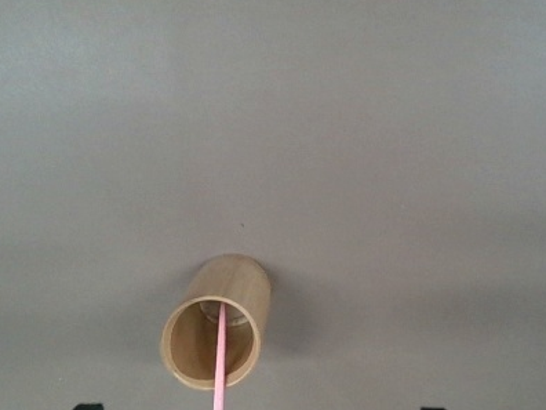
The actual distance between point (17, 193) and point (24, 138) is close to 2.2 inches.
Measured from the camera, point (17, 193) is 21.4 inches away.
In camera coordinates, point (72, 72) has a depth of 20.5 inches.
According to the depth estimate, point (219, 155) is 20.6 inches from the camera.
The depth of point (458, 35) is 19.2 inches.
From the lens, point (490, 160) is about 19.8 inches away.
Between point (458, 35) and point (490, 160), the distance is 4.8 inches.
